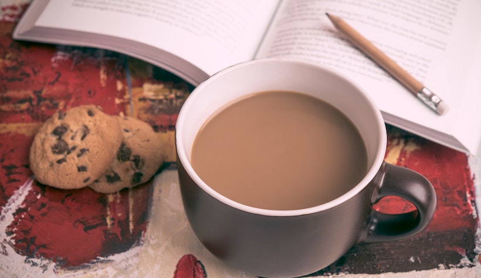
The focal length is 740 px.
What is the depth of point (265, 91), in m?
0.429
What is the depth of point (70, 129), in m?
0.437
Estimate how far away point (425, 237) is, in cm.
43.6
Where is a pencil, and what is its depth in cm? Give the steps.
Pixel: (390, 66)
Edges: (325, 13), (446, 111)
Size in pixels = sqrt((446 - 325)^2 + (111 - 13)^2) = 156 px
Real size ≈ 10.2 cm
Depth = focal length * real size / size in pixels = 740 * 10.2 / 156 = 48.4 cm
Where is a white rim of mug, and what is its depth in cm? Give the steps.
Pixel: (283, 213)
Edges: (177, 144), (385, 151)
Size in pixels = sqrt((385 - 177)^2 + (151 - 144)^2) = 208 px
Real size ≈ 10.1 cm
Depth = focal length * real size / size in pixels = 740 * 10.1 / 208 = 35.9 cm
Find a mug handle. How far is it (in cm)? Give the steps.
Pixel: (407, 191)
Edges: (383, 241), (415, 171)
Size in pixels = sqrt((415 - 383)^2 + (241 - 171)^2) = 77 px
Real size ≈ 3.9 cm
Depth = focal length * real size / size in pixels = 740 * 3.9 / 77 = 37.5 cm
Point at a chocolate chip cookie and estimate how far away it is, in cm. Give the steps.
Pixel: (74, 147)
Edges: (34, 174), (115, 119)
Size in pixels = sqrt((115 - 34)^2 + (174 - 119)^2) = 98 px
Real size ≈ 5.8 cm
Depth = focal length * real size / size in pixels = 740 * 5.8 / 98 = 43.8 cm
